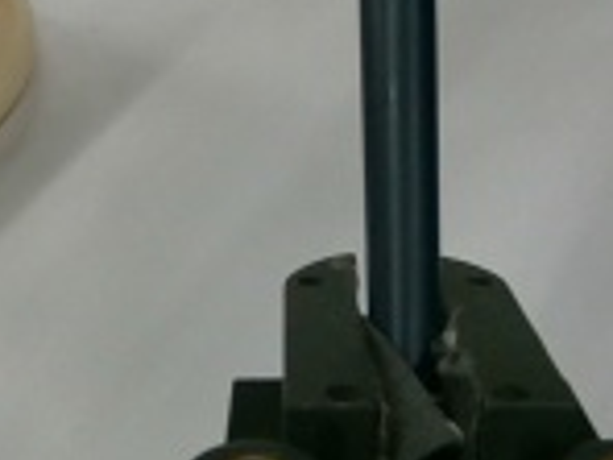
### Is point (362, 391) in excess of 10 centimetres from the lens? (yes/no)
No.

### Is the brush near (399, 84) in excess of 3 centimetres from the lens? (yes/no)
Yes.

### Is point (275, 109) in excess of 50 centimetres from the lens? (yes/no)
No.

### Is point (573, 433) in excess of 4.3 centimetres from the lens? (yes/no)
Yes.

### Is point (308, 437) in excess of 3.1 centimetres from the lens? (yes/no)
Yes.

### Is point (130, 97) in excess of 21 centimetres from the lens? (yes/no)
Yes.

